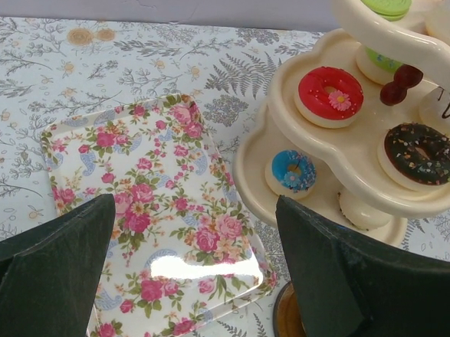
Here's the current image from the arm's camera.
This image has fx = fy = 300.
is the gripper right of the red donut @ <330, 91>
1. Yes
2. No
2
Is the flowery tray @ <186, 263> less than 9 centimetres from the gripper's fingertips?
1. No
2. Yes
1
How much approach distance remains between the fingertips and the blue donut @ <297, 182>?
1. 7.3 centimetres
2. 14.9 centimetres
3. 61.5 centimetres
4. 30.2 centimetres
2
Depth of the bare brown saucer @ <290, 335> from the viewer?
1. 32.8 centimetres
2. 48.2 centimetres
1
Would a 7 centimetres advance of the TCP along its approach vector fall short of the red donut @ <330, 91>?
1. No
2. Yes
2
